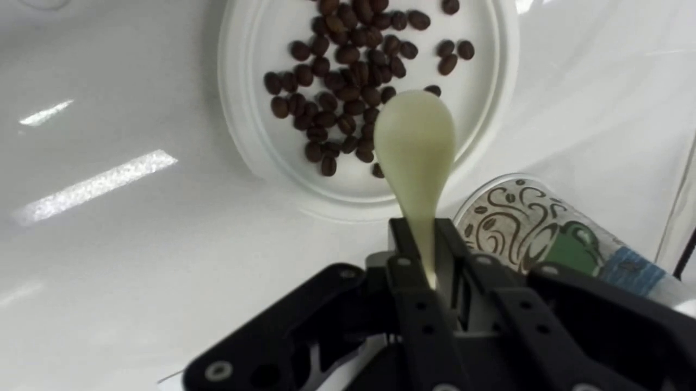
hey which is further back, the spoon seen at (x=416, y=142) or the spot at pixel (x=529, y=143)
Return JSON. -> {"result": "spot at pixel (x=529, y=143)"}
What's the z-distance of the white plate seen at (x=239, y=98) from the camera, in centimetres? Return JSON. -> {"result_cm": 17.5}
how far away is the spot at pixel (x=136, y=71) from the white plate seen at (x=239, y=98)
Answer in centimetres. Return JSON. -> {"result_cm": 4.2}
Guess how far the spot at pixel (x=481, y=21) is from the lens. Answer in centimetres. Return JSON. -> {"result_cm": 20.4}
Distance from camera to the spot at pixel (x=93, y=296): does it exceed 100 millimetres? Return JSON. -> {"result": true}
